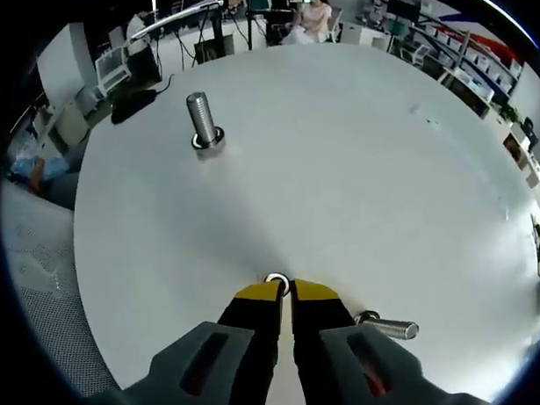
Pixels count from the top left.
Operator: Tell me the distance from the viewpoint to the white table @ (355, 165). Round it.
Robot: roughly 17 cm
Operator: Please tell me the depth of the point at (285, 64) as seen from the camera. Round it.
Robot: roughly 32 cm
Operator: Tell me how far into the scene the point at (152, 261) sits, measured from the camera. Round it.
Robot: roughly 13 cm
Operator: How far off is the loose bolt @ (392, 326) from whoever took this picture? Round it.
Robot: roughly 6 cm
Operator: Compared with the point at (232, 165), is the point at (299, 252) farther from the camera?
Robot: no
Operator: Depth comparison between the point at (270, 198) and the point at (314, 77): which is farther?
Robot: the point at (314, 77)
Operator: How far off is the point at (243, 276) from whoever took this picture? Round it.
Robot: roughly 13 cm
